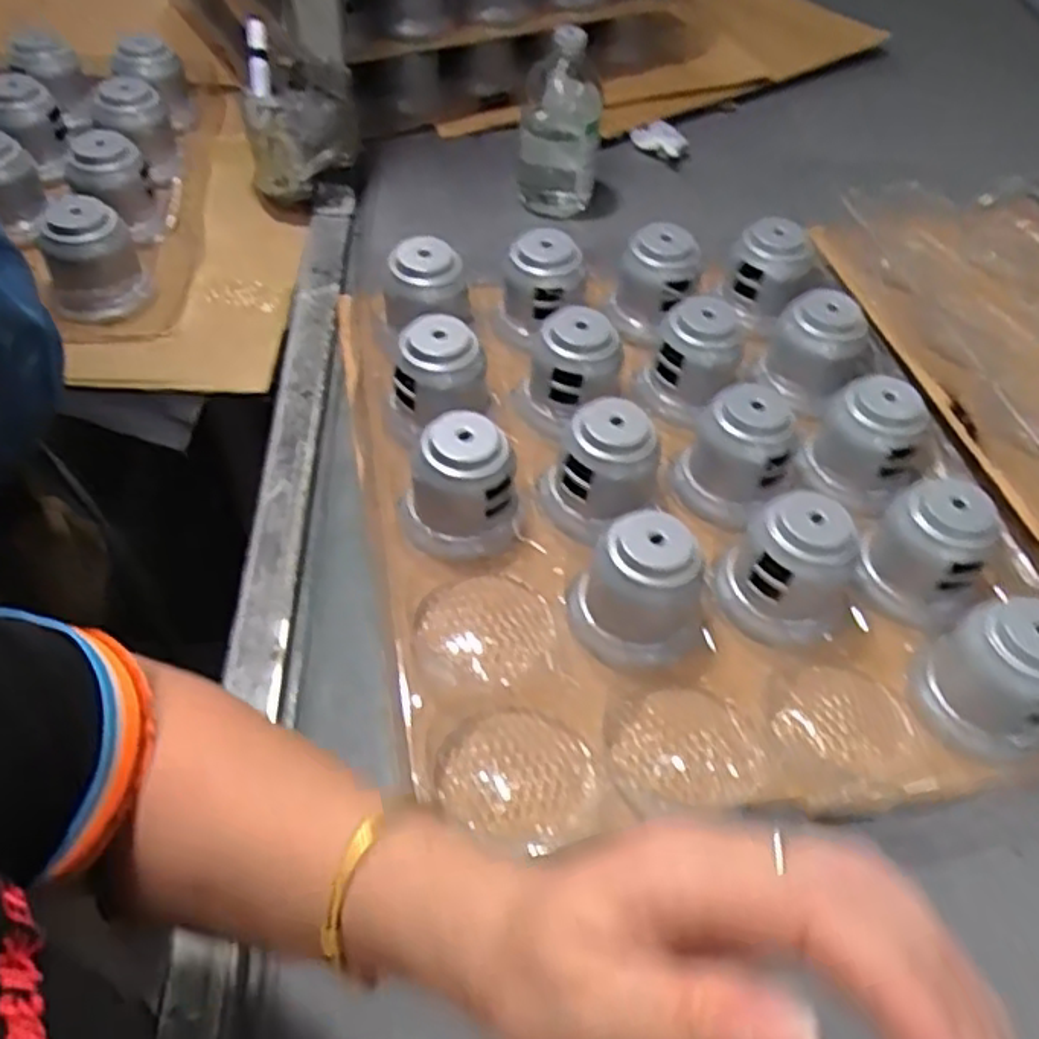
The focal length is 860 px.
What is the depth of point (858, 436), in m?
0.61
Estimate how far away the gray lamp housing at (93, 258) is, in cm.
73.3
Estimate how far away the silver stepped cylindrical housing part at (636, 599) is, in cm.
55.4
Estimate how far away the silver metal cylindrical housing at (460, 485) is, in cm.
59.4
